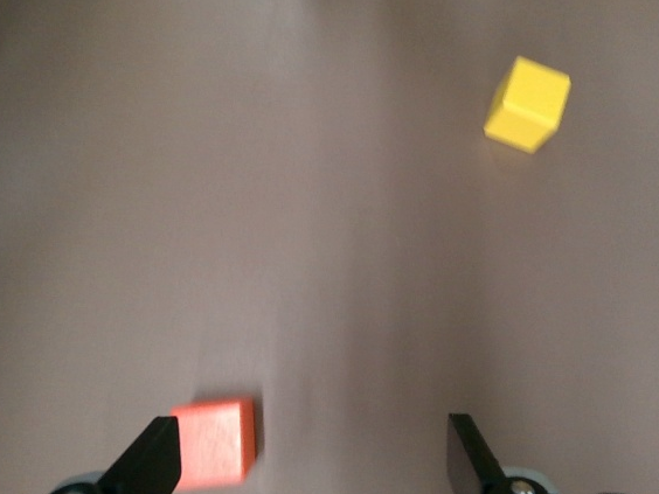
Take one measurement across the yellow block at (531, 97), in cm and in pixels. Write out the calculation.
Real size: about 7.1 cm
Endpoints: (513, 146), (544, 65)
Apparent size = sqrt((544 - 513)^2 + (146 - 65)^2) = 87 px
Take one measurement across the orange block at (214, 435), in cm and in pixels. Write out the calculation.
Real size: about 5.6 cm
Endpoints: (212, 401), (218, 487)
Apparent size = sqrt((218 - 212)^2 + (487 - 401)^2) = 86 px
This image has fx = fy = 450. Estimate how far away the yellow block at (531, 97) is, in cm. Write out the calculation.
Depth = focal length * real size / apparent size = 450 * 7.1 / 87 = 36.7 cm
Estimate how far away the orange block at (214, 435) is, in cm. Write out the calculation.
Depth = focal length * real size / apparent size = 450 * 5.6 / 86 = 29.3 cm
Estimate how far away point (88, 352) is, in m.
0.356
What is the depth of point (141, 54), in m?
0.420
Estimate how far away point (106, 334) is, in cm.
36.0
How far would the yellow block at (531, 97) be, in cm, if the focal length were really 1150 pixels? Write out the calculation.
Depth = focal length * real size / apparent size = 1150 * 7.1 / 87 = 93.9 cm
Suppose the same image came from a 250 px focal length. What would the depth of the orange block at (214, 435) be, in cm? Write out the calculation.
Depth = focal length * real size / apparent size = 250 * 5.6 / 86 = 16.3 cm
